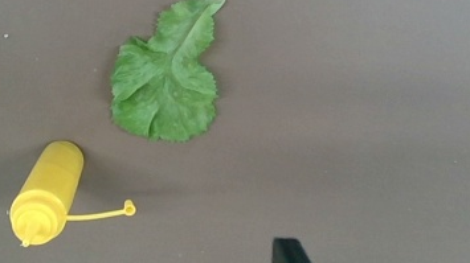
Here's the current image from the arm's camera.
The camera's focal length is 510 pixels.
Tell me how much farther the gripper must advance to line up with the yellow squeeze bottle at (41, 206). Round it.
Roughly 25cm ahead of the tips.

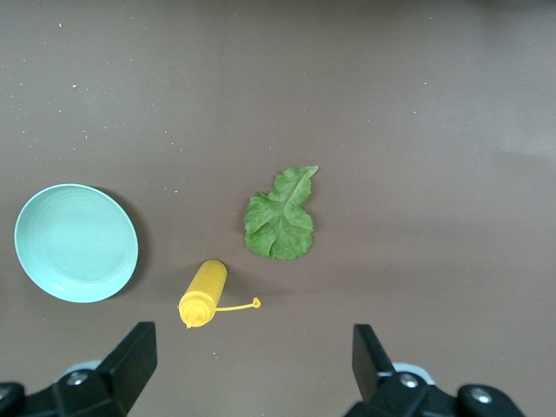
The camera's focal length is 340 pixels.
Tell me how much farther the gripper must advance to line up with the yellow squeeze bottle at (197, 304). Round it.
Roughly 25cm ahead of the tips.

